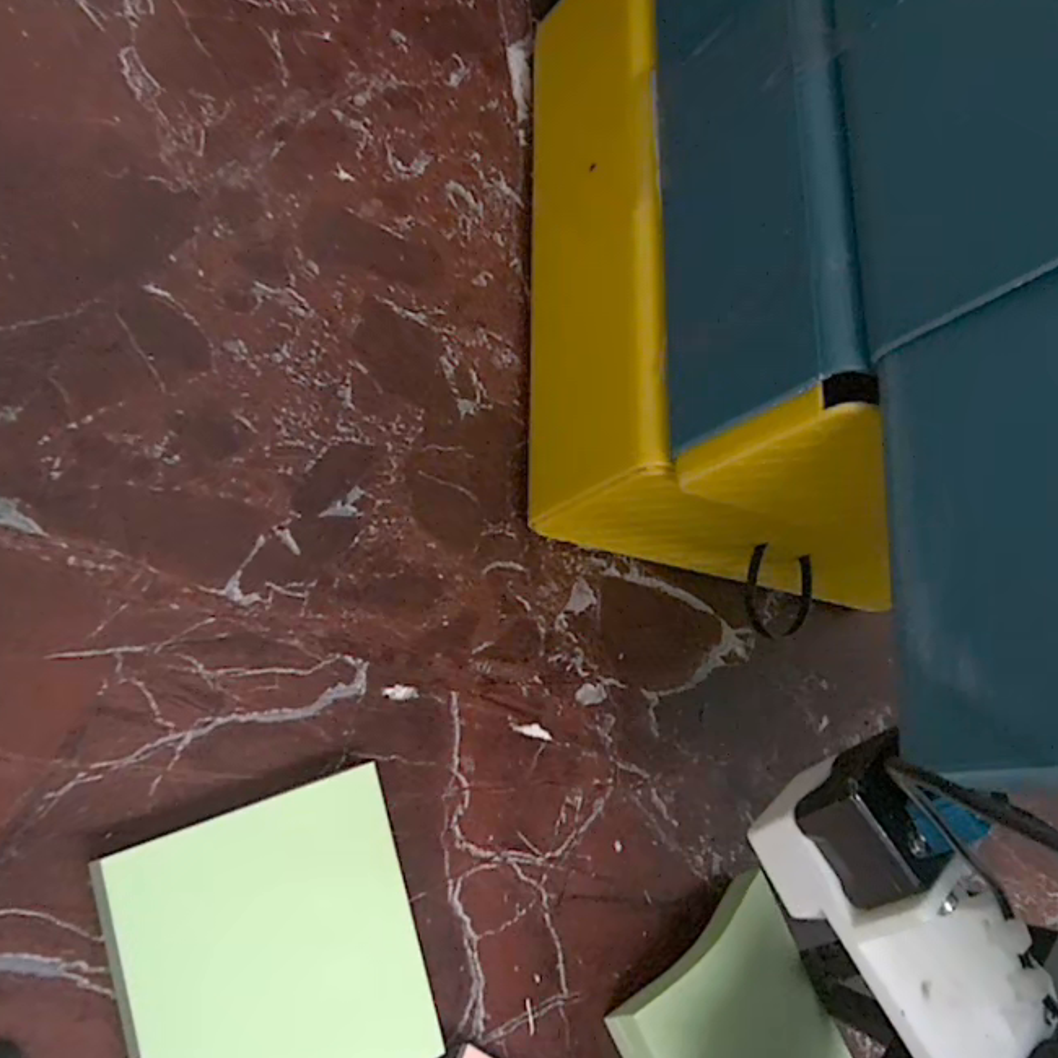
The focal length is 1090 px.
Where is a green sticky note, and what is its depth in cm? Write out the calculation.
Pixel: (269, 967)
Endpoints: (123, 1022), (418, 948)
Size in the image = √((418 − 123)² + (1022 − 948)²) = 304 px
Actual size ≈ 7.8 cm
Distance from the camera = focal length × actual size ÷ size in the image = 1090 × 7.8 ÷ 304 = 28.0 cm
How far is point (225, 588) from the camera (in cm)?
31.6
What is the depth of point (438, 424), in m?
0.375
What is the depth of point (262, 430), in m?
0.336
